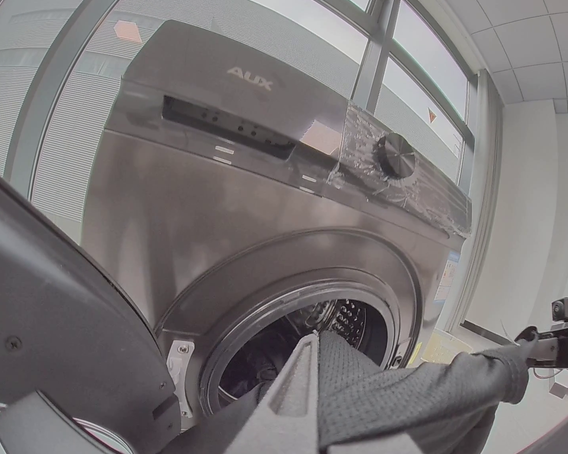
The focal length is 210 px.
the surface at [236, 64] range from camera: 15.2 centimeters
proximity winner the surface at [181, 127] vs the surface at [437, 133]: the surface at [181, 127]
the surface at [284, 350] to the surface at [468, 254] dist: 184.6 centimeters
